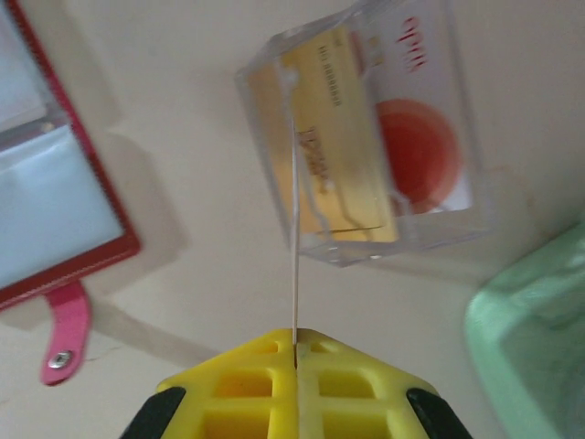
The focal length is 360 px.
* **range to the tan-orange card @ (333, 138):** 160 mm.
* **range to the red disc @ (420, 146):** 152 mm.
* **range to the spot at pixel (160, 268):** 202 mm.
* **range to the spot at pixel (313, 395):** 61 mm.
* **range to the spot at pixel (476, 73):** 198 mm.
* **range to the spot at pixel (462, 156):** 144 mm.
